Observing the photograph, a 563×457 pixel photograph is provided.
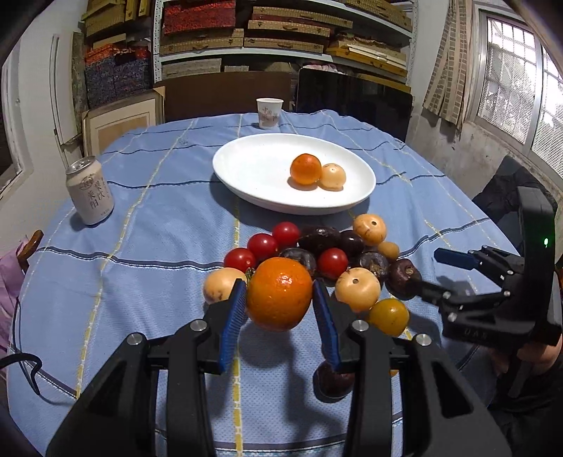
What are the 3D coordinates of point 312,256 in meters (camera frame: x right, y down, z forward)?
(0.032, 0.023, 0.203)

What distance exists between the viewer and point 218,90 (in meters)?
1.114

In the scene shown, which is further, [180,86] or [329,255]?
[180,86]

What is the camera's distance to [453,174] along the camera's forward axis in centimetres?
118.7

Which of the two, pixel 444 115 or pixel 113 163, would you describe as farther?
pixel 444 115

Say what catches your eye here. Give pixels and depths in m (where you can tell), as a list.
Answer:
- framed panel [119,123]: 0.983 m
- smaller orange [305,169]: 0.297 m
- pale drink can [89,195]
- blue tablecloth [147,253]: 0.212 m
- barred window [510,81]
- paper cup [269,112]: 0.513 m

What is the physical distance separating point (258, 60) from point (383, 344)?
159.9 centimetres

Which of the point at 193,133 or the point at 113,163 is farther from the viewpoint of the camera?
the point at 193,133

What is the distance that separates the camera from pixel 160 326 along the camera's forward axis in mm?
153

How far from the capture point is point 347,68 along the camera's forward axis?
1.225 metres

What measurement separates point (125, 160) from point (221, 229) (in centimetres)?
34.0

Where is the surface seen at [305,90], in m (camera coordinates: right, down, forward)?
(0.175, -0.907, 1.165)

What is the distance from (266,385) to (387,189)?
0.359 metres

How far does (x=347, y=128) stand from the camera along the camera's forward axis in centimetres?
62.1

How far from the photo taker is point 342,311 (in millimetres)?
85

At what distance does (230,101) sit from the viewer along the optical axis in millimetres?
1174

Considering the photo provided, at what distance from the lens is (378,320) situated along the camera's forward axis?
0.495 feet

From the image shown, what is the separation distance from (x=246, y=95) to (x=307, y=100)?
1.294 ft
